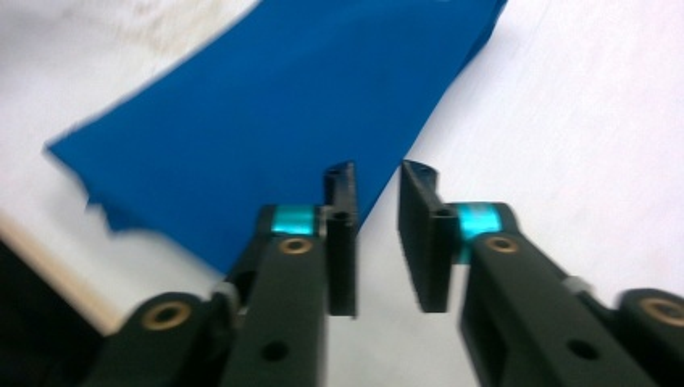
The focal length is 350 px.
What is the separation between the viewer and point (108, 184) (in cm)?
17.2

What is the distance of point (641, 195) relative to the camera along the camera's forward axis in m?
0.157

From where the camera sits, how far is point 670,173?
0.528 ft

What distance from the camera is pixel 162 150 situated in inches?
7.21

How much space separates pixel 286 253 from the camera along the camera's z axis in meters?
0.072

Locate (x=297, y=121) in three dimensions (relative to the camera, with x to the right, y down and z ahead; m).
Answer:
(-0.024, -0.040, 0.195)

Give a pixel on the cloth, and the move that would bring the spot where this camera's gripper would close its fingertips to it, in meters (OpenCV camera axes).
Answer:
(307, 105), offset (-0.028, -0.057, 0.088)

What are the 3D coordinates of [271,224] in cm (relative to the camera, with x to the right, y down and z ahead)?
(-1.7, 0.8, 8.5)

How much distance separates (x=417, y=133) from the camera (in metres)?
0.184

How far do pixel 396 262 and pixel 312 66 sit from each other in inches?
5.20

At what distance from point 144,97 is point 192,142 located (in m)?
0.048

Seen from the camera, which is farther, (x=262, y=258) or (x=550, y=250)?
(x=550, y=250)

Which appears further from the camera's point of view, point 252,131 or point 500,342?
point 252,131

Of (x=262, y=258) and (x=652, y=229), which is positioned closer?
(x=262, y=258)

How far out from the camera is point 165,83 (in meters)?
0.214

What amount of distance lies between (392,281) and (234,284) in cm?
9.1

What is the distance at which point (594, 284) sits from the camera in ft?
0.457

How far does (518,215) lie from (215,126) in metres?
0.163
